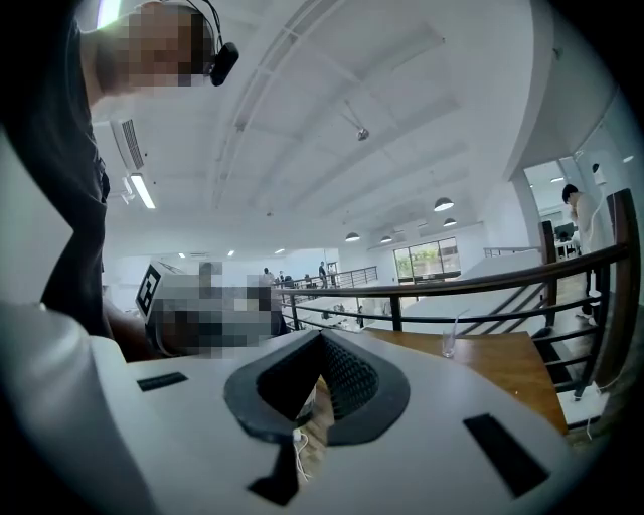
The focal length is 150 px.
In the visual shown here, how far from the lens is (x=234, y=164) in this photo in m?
2.735

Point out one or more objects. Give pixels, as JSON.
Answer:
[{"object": "cup", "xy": [447, 345]}]

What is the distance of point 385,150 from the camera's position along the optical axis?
118.12 inches

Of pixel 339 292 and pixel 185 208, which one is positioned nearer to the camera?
pixel 339 292

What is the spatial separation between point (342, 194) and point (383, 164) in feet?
5.577

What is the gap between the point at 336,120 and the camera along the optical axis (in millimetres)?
2184

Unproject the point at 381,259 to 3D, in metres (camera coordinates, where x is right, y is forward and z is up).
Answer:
(3.021, 7.150, -0.152)

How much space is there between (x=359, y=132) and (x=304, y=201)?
3.588 metres

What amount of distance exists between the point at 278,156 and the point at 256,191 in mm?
1484

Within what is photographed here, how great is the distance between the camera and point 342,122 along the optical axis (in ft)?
7.318

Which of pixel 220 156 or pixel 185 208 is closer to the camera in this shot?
pixel 220 156

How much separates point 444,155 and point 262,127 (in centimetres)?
438.9

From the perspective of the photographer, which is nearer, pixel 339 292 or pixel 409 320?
pixel 409 320

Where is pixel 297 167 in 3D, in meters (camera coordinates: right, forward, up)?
(-0.571, 3.377, 2.173)

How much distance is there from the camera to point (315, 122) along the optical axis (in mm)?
2151

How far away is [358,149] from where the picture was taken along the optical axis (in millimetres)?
2974

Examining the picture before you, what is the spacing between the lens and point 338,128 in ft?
7.786

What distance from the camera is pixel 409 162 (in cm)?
336.6
